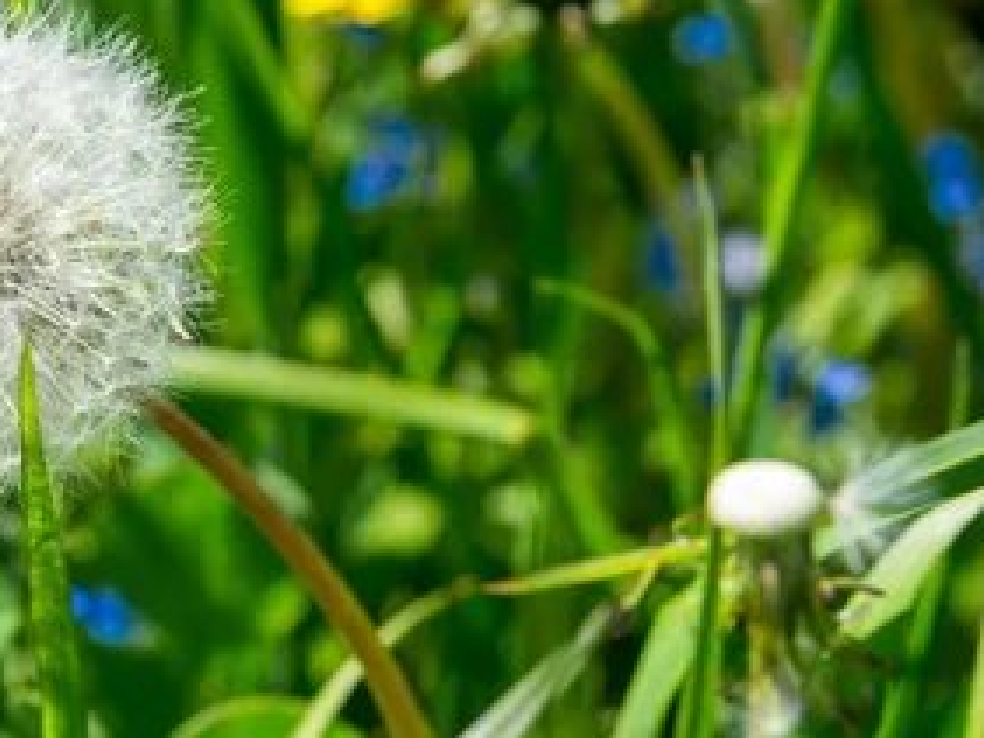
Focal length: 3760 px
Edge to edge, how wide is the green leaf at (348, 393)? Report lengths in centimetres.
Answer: 0.4 centimetres.
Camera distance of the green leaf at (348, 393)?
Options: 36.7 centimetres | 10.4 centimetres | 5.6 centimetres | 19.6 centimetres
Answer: 36.7 centimetres
